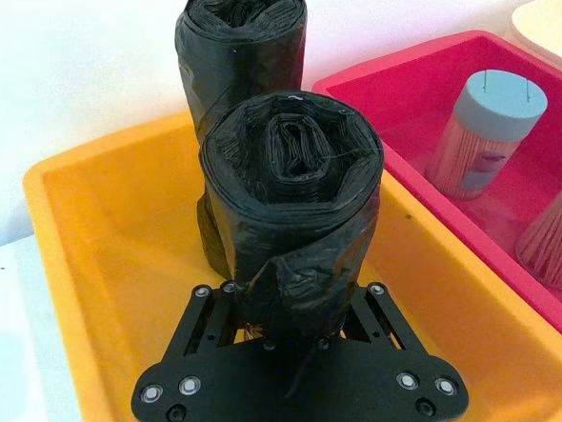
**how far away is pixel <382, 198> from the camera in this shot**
213 mm

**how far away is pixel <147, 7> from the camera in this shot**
197 mm

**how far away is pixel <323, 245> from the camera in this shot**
91 mm

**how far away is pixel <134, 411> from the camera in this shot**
95 mm

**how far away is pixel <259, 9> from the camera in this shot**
132 mm

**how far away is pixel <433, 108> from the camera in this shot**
350 mm

